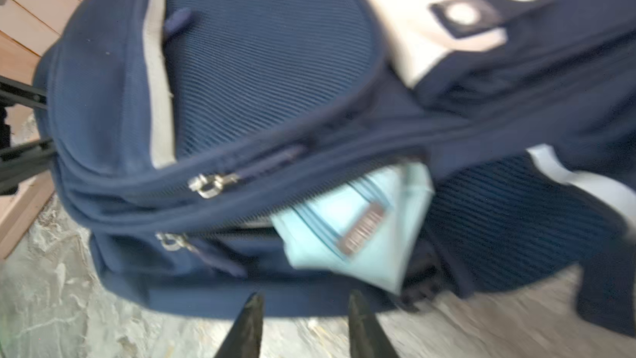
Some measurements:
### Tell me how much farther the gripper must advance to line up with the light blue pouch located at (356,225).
Around 1 in to go.

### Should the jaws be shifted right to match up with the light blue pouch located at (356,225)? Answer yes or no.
Yes.

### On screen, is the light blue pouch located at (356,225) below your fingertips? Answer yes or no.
No.

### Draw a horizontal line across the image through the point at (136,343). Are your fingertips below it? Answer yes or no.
No.

